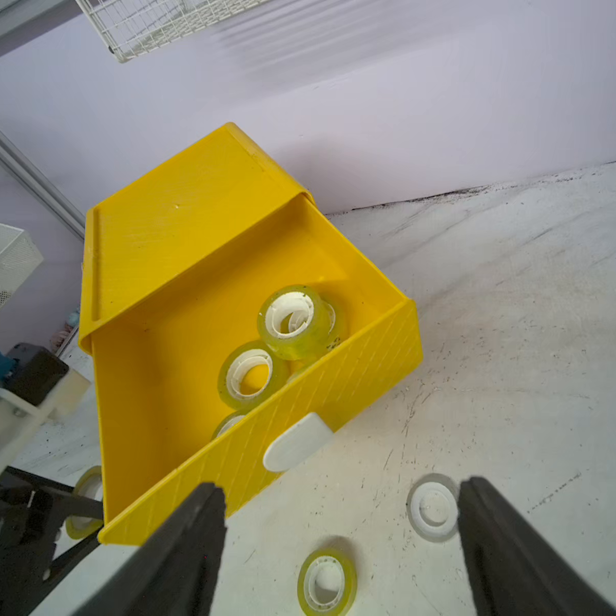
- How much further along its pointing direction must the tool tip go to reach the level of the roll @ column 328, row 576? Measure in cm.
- Still 10.6 cm.
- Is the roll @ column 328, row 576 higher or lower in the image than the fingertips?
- In the image, the roll @ column 328, row 576 appears lower than the fingertips.
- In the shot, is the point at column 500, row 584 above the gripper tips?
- No.
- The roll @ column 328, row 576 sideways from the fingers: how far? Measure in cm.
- From here, 0.9 cm left.
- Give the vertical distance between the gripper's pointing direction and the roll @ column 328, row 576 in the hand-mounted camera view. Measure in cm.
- Offset is 24.5 cm down.
